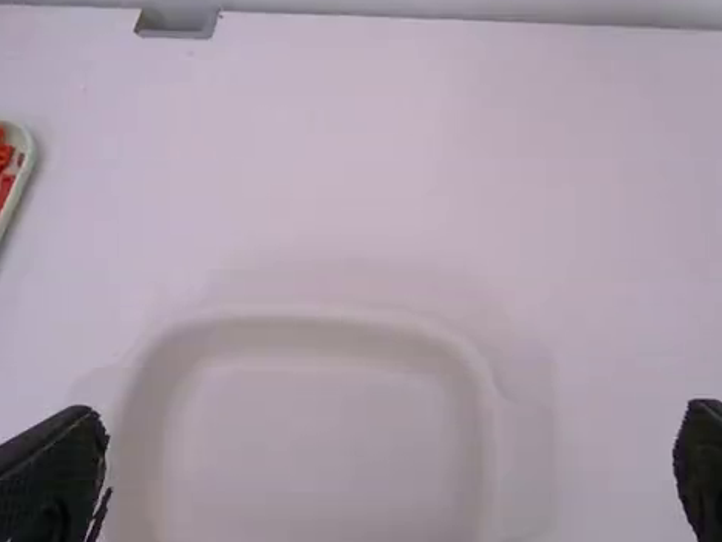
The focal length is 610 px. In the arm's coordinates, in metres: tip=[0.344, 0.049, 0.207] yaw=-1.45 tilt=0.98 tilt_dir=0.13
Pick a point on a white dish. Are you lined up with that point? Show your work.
White dish: at (326, 329)
Going straight down, the gripper lands at: (406, 528)
Error right in the image ≈ -0.041 m
Error up in the image ≈ 0.096 m
Image right, in the arm's axes = (cos(yaw), sin(yaw)) = (cos(-1.45), sin(-1.45)) = (0.121, -0.993)
Image up, in the arm's axes = (-sin(yaw), cos(yaw)) = (0.993, 0.121)
Move = error right × image right + error up × image up = -0.041 × (0.121, -0.993) + 0.096 × (0.993, 0.121) = (0.090, 0.052) m
New position = tip + move = (0.344, 0.049) + (0.090, 0.052) = (0.434, 0.101) m
Length of the move = √(0.090² + 0.052²) = 0.104 m
Lined up (within 0.02 m)? 0.104 ≥ 0.02, so no
